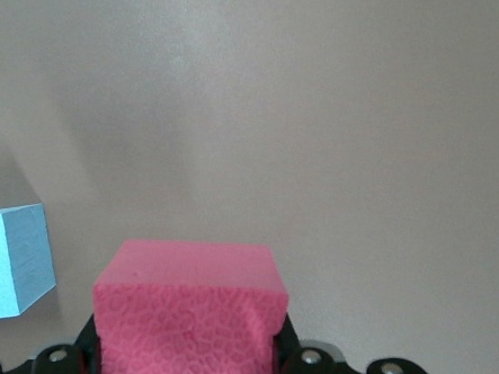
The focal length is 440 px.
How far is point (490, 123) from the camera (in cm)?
31.0
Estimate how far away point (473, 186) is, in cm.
31.2
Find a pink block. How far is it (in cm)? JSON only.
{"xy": [189, 314], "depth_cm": 12.4}
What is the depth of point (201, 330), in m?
0.124
